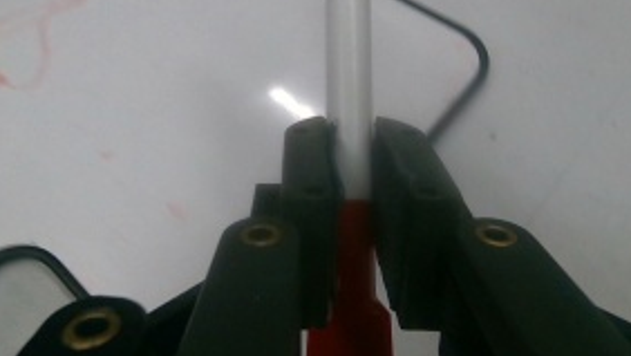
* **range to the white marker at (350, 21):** 10.7 centimetres
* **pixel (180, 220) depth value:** 15.6 centimetres
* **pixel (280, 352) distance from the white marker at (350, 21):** 7.7 centimetres
